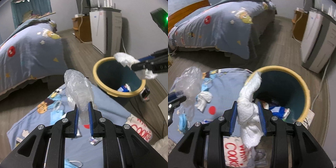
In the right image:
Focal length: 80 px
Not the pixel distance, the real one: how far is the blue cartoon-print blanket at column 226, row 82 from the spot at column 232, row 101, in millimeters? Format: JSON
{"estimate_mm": 88}
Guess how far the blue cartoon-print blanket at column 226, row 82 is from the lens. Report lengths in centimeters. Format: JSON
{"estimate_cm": 32.3}
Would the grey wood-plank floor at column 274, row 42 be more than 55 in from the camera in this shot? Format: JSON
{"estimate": false}
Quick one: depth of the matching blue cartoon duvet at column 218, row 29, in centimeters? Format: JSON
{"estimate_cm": 40.4}
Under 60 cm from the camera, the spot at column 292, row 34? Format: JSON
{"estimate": false}
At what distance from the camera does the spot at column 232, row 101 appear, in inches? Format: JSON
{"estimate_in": 11.1}
